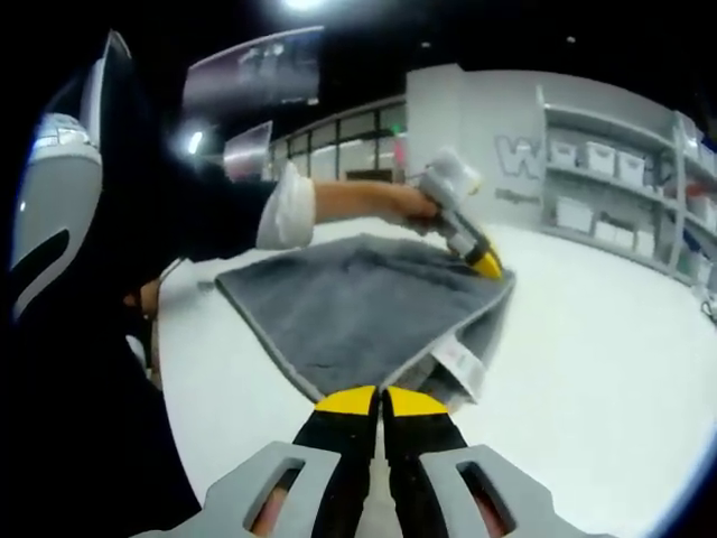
1. camera to the spot at pixel (x=408, y=198) distance pls
Roughly is fine. Use a full sentence.
The camera is separated from the spot at pixel (x=408, y=198) by 13 inches.
2. camera to the spot at pixel (x=517, y=300) distance pls
Roughly is fine. Use a full sentence.
The camera is separated from the spot at pixel (x=517, y=300) by 11 inches.
3. camera to the spot at pixel (x=244, y=287) distance pls
Roughly is fine. Use a full sentence.
The camera is separated from the spot at pixel (x=244, y=287) by 11 inches.
4. camera to the spot at pixel (x=427, y=223) distance pls
Roughly is fine. Use a full sentence.
The camera is separated from the spot at pixel (x=427, y=223) by 13 inches.
5. camera to the spot at pixel (x=226, y=120) distance pls
Roughly is fine. Use a full sentence.
The camera is separated from the spot at pixel (x=226, y=120) by 24 inches.
6. camera to the spot at pixel (x=512, y=144) distance pls
Roughly is fine. Use a full sentence.
The camera is separated from the spot at pixel (x=512, y=144) by 87 inches.
7. Kindly provide the distance between the spot at pixel (x=427, y=223) and the spot at pixel (x=413, y=300). Roughly is fine. Use a full sentence.
Going straight from the spot at pixel (x=427, y=223) to the spot at pixel (x=413, y=300) covers 6 inches.
8. camera to the spot at pixel (x=413, y=300) distance pls
Roughly is fine. Use a full sentence.
In camera coordinates, the spot at pixel (x=413, y=300) has a depth of 10 inches.
